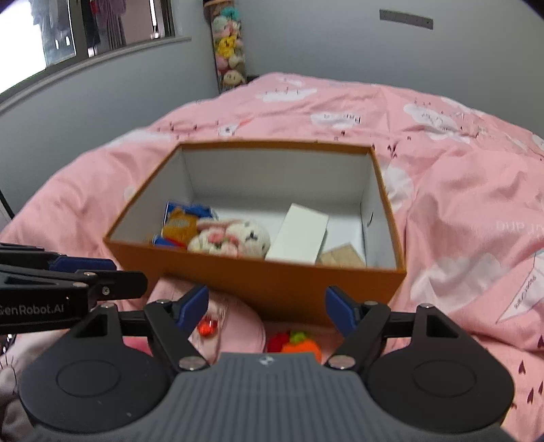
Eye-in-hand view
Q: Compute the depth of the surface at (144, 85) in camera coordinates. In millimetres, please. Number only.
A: 1390
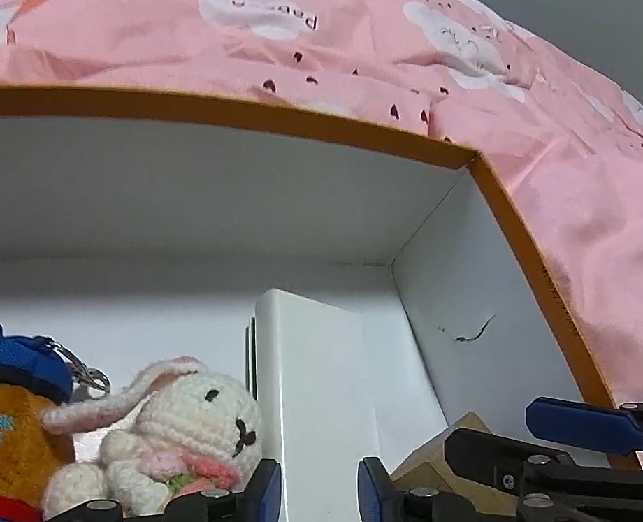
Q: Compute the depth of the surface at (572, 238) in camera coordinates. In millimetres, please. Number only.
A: 378
